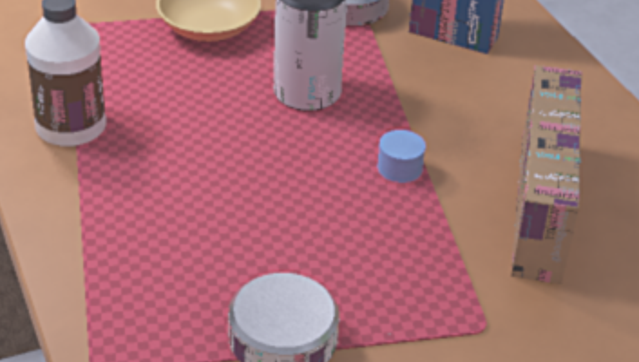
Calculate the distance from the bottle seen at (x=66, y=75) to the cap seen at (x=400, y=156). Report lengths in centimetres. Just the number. 30.6
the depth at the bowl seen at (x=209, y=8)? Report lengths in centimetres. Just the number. 134.2
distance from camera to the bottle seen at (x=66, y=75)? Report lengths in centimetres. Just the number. 111.3
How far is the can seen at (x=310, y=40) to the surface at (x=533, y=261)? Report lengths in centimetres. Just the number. 29.0
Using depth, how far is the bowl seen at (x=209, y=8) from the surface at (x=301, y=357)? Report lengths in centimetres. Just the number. 51.5
